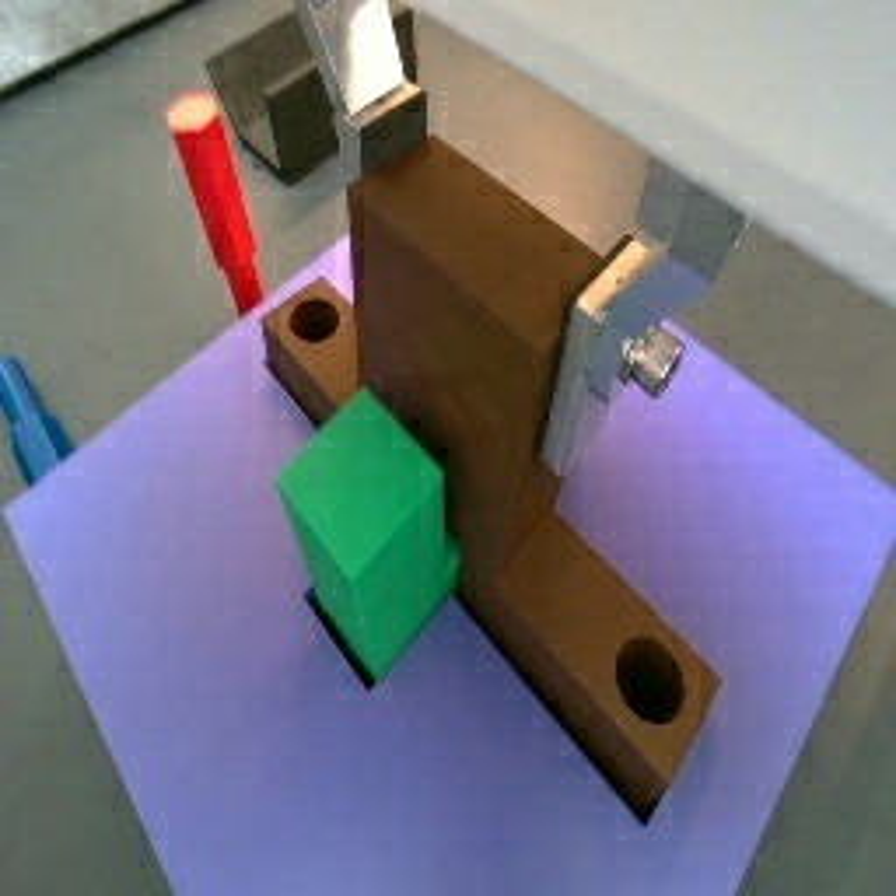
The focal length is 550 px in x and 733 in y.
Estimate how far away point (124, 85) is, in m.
0.429
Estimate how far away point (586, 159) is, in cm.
37.0
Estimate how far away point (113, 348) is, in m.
0.303
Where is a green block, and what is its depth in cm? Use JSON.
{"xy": [365, 505], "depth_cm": 13.0}
